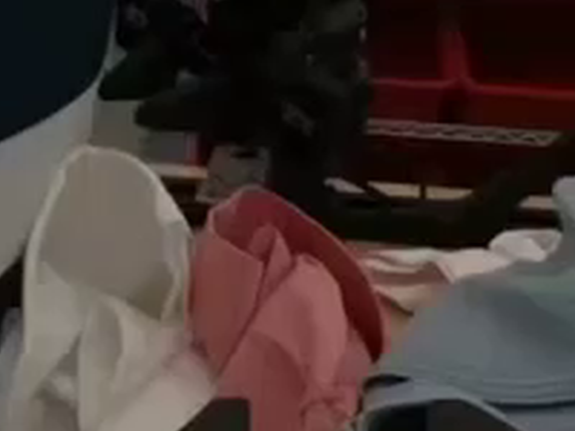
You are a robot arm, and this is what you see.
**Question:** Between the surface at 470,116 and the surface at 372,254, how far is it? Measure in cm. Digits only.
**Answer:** 49

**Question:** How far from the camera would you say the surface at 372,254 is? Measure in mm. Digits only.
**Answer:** 677

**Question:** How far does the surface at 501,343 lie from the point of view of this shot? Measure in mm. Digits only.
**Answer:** 425

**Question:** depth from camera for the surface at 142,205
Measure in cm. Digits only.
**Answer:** 44

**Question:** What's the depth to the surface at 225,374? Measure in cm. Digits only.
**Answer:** 40

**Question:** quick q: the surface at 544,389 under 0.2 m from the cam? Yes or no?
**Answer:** No.

